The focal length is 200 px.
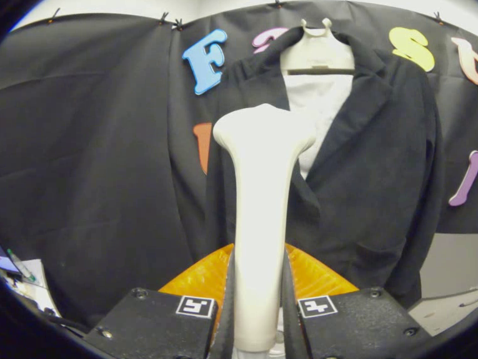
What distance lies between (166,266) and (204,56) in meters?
1.275

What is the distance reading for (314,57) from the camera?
269mm

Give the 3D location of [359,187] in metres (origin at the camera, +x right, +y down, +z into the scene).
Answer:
(0.172, 0.015, 0.253)

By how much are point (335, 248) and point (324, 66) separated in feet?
1.138

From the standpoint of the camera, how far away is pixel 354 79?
238 millimetres

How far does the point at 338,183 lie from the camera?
0.273 metres

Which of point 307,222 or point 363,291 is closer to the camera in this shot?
point 363,291

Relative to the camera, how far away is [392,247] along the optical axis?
9.11 inches

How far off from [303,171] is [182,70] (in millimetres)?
896

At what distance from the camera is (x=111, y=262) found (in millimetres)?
727

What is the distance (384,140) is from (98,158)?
86.6cm

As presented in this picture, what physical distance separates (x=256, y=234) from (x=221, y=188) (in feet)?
0.965

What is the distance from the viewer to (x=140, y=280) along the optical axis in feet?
2.838

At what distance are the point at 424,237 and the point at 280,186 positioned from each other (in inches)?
13.44

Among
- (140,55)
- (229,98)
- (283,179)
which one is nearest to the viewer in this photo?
(283,179)

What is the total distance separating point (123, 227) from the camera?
777 mm

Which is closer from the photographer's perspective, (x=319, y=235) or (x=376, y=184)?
(x=376, y=184)

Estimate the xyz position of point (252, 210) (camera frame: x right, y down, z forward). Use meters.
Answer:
(0.008, 0.023, 0.127)

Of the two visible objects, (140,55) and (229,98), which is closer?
(229,98)

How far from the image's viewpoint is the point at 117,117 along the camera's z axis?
25.98 inches

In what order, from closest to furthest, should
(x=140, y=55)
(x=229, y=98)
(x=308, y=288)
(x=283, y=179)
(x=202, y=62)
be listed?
(x=308, y=288), (x=283, y=179), (x=229, y=98), (x=140, y=55), (x=202, y=62)

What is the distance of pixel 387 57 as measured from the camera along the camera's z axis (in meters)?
0.212

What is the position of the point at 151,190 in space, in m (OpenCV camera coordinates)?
(-0.410, 0.064, 0.878)
